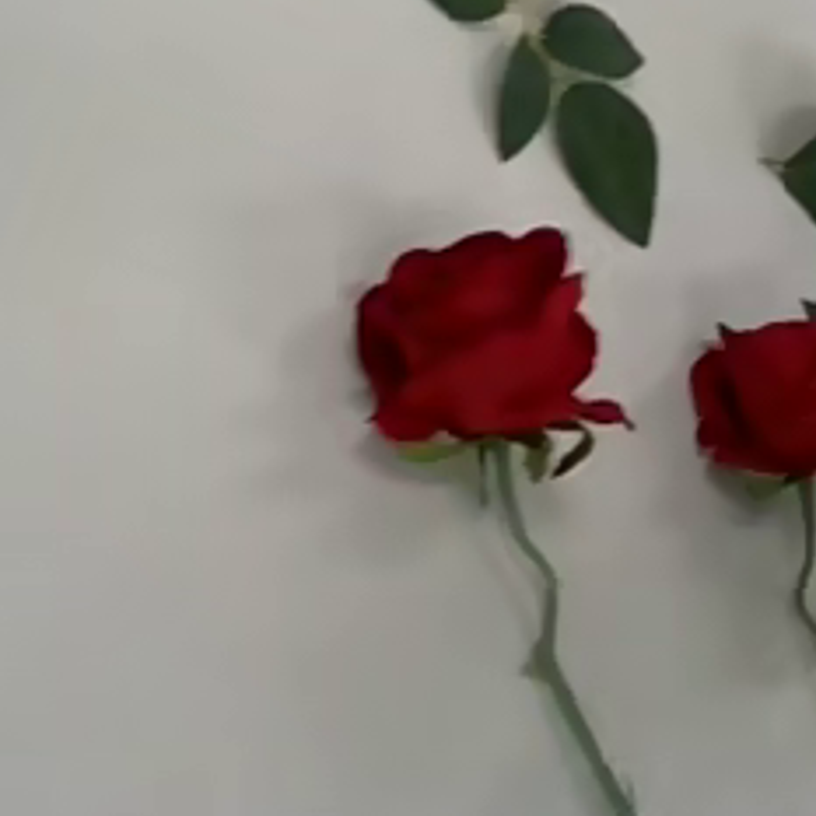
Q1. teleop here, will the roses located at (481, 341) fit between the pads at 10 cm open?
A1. Yes

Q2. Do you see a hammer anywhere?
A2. No

